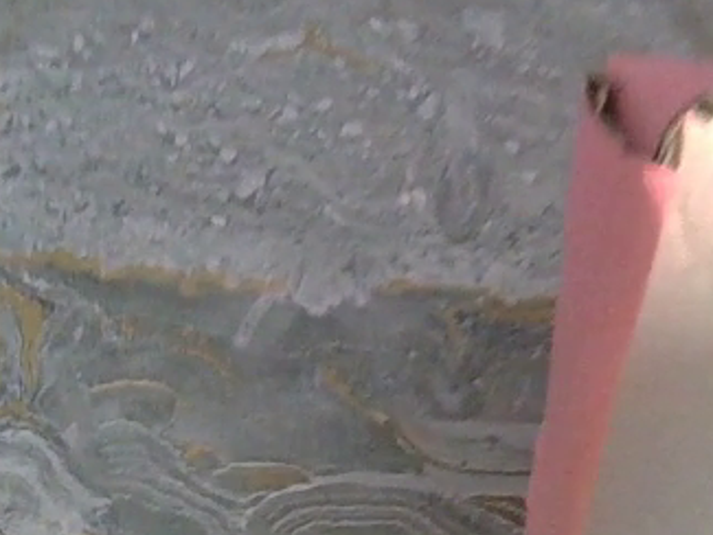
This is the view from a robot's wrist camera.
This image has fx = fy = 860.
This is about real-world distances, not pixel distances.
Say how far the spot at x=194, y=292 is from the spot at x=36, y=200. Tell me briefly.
approx 3.6cm
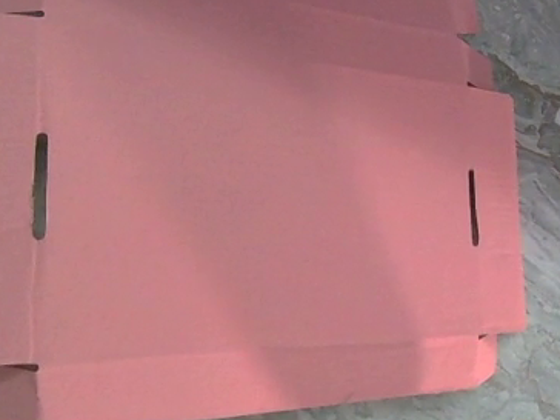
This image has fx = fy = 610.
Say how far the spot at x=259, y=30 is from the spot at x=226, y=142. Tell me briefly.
approx 5.5cm
